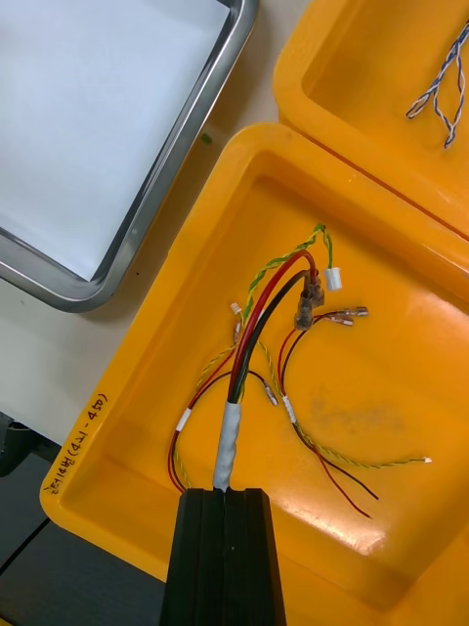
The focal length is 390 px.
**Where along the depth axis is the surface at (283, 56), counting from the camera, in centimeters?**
19.9 centimeters

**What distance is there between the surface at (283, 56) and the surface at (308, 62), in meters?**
0.013 meters

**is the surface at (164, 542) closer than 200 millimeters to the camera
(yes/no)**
No

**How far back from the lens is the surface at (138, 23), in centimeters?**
25.7 centimeters

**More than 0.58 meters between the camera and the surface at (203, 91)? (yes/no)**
No

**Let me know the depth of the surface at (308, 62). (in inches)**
7.8 inches

